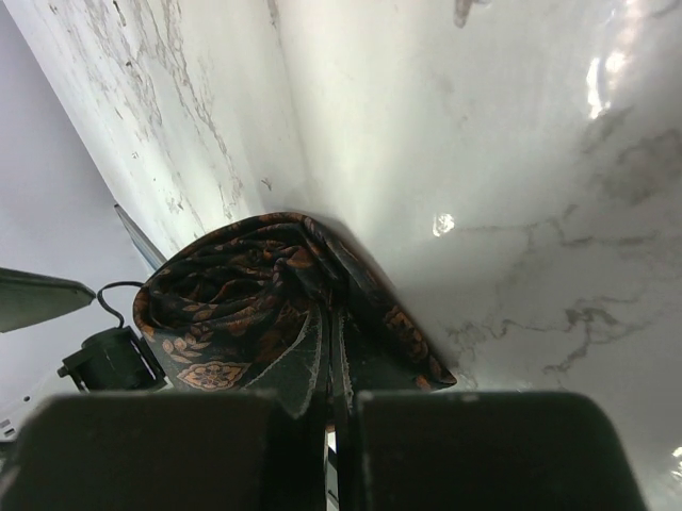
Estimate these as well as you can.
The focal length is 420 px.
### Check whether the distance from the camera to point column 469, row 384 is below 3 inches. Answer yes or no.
No.

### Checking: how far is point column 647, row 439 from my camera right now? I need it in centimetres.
7.6 centimetres.

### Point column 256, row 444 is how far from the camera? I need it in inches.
1.3 inches.

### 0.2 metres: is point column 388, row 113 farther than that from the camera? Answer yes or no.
No.

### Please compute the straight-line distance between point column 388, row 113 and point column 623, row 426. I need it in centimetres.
7.7 centimetres.

